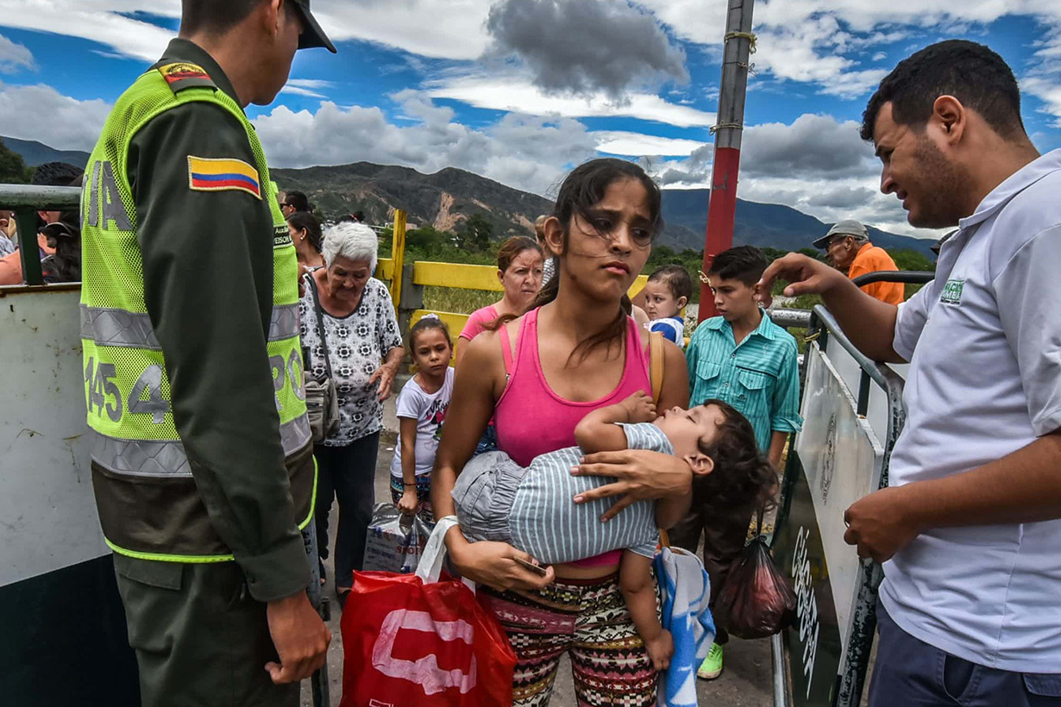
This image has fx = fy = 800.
Can you estimate how wide the woman in pink tank top near (544, 420) actually is in m? Leave out the unit.
0.40
Set the gripper width for the black plastic bag near (756, 594): how wide is it in m? Leave out the unit.
0.16
Estimate the actual length of the yellow reflective safety vest. Give it in m. Leave out the unit.
0.65
